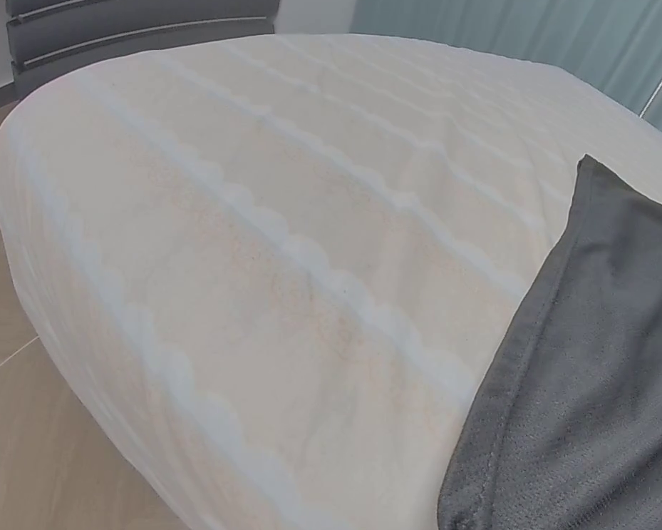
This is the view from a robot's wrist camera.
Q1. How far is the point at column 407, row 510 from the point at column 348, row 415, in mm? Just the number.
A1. 38

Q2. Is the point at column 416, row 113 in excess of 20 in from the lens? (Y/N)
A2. N

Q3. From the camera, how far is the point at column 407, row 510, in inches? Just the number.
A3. 3.9

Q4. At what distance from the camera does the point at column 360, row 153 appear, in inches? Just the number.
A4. 10.2

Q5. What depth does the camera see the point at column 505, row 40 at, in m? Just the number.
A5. 1.581

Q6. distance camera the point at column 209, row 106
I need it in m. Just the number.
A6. 0.289

